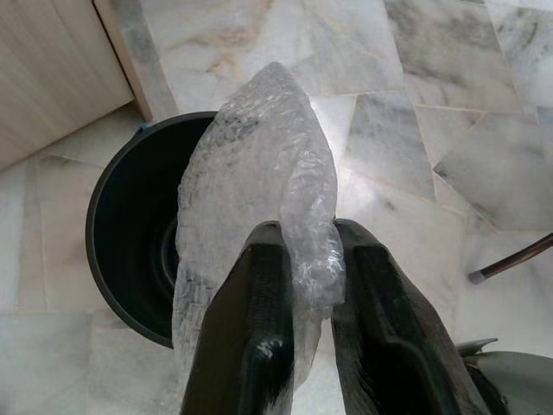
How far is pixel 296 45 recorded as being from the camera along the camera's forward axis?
0.82 meters

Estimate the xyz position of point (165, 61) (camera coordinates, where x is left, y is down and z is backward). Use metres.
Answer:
(0.246, -0.310, -0.763)

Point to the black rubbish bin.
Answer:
[129, 252]

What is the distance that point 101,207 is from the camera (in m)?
0.41

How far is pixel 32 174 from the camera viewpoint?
2.110 feet

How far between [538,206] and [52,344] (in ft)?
3.48

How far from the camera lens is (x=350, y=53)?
83.1 centimetres

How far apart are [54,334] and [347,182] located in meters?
0.61

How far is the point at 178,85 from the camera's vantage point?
2.472ft

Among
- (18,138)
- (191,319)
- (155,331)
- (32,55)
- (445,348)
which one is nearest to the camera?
(445,348)

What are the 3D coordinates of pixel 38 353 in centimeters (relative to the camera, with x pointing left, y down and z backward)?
(40.1, 24.7, -58.7)

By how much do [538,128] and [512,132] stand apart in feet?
0.26

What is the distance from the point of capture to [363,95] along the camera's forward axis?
2.657 ft

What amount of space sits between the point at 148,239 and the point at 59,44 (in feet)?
0.97

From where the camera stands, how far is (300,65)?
2.643 feet

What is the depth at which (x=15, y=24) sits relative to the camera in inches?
15.99

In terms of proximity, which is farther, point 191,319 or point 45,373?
point 45,373

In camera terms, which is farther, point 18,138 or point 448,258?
point 448,258
